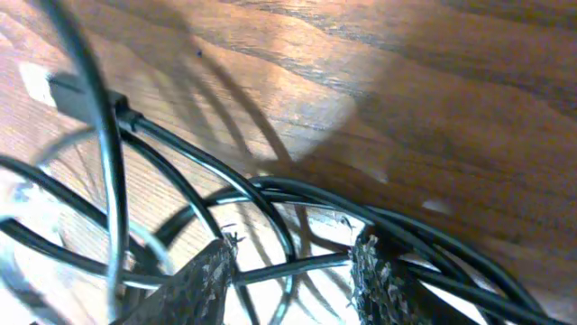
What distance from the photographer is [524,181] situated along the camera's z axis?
2.78 inches

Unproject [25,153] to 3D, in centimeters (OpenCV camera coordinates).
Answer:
(-21.6, -0.6, 24.1)

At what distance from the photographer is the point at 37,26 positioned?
17.1cm

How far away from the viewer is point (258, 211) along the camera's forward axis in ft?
0.40

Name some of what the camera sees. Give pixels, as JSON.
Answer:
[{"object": "black cable", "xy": [293, 265]}]

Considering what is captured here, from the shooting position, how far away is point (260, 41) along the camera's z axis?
9.7 cm

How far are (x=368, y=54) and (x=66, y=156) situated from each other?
21.4 centimetres

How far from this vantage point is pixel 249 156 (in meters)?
0.11

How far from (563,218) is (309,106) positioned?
0.234 feet

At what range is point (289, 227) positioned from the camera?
0.374 feet

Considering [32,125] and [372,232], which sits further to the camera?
[32,125]

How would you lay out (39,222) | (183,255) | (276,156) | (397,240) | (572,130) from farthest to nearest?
(39,222), (183,255), (276,156), (397,240), (572,130)

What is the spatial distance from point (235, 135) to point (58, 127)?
156mm

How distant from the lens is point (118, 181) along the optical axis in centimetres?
9.0

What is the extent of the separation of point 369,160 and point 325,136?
0.02 metres

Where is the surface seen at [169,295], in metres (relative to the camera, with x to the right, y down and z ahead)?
(-0.025, 0.029, 0.062)

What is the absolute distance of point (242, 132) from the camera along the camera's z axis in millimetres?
112

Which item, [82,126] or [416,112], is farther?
[82,126]
